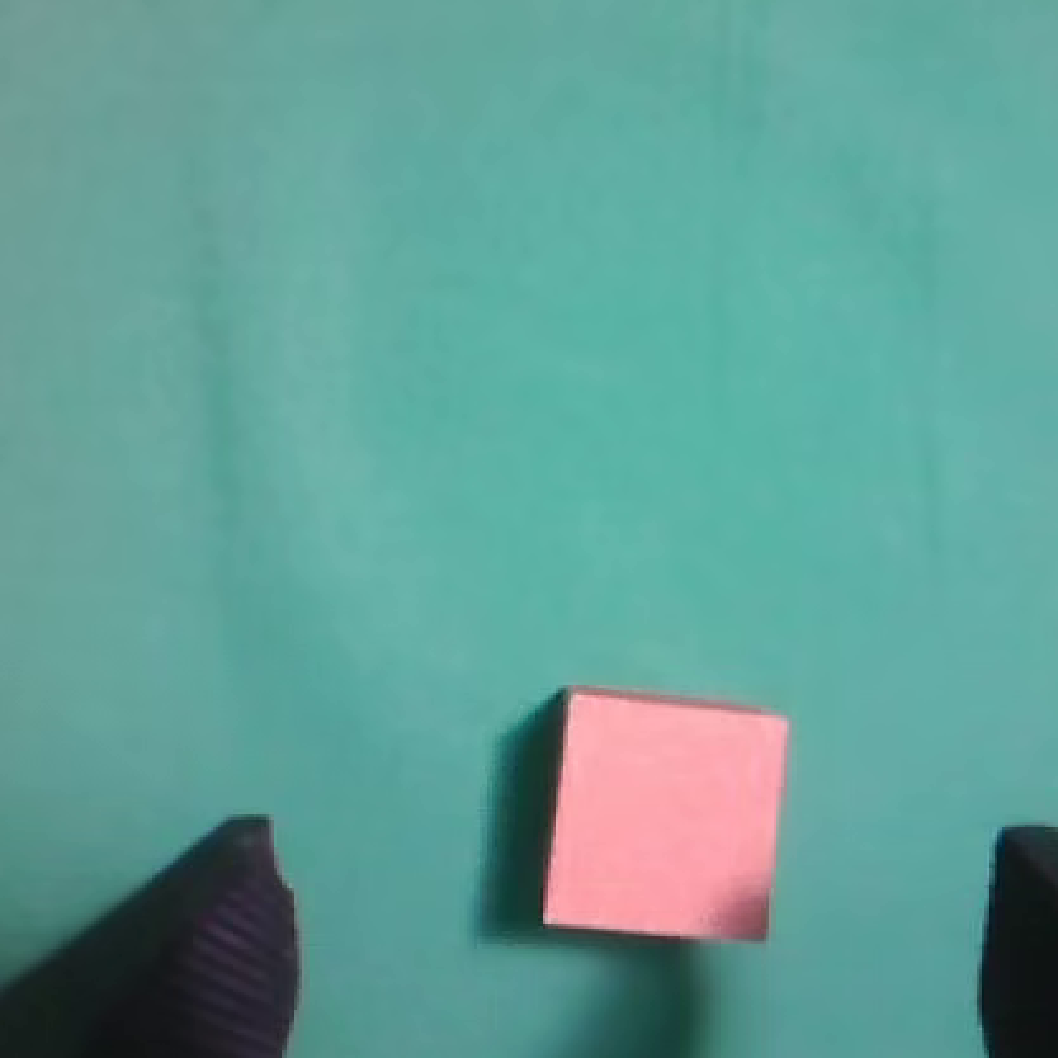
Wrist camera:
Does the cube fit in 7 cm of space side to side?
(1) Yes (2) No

1

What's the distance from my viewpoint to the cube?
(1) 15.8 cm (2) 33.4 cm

1

